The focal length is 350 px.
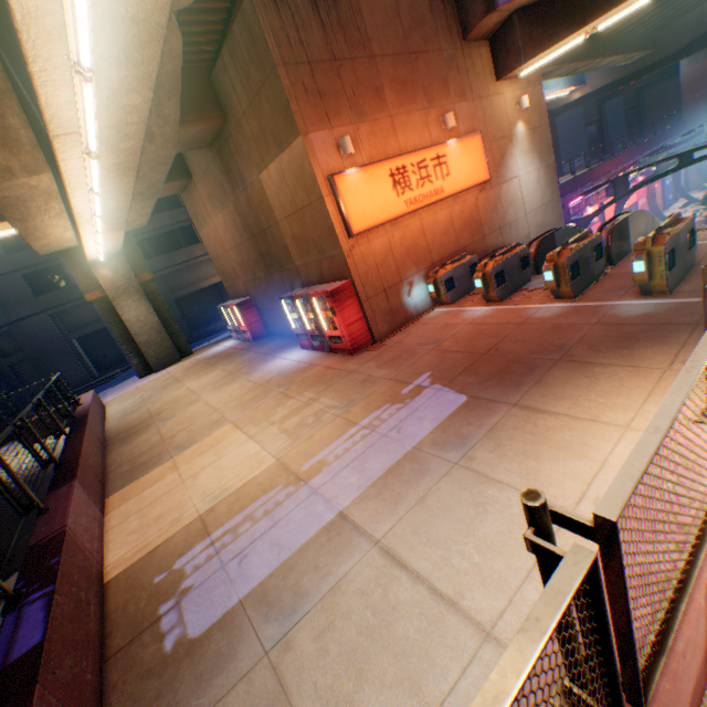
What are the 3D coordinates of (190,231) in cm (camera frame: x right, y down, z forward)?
(-1403, -1051, 3044)

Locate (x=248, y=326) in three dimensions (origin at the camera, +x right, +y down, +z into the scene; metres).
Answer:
(-5.13, -1.32, 17.20)

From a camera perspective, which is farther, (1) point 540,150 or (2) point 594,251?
(1) point 540,150

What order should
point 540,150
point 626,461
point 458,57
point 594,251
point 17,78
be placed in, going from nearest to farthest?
point 626,461 < point 17,78 < point 594,251 < point 458,57 < point 540,150

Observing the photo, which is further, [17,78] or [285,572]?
[17,78]

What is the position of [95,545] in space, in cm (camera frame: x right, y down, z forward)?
(-415, 308, 569)

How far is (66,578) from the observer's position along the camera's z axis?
14.1 ft

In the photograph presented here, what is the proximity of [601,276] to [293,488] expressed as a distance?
9.11 meters

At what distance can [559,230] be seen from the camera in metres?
11.5

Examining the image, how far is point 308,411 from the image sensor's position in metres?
8.02

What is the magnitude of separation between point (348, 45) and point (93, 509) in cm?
1237

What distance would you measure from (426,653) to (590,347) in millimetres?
5565

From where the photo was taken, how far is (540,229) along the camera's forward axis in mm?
15406

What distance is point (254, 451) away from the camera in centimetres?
722

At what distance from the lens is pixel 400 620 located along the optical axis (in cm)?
327

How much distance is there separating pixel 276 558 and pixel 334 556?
2.67 feet

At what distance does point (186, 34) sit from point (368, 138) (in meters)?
5.43

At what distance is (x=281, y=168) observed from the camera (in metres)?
10.2

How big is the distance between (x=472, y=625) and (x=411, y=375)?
518 cm

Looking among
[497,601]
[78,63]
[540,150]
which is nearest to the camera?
[497,601]

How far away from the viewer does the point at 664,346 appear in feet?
18.3

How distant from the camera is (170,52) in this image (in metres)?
6.88
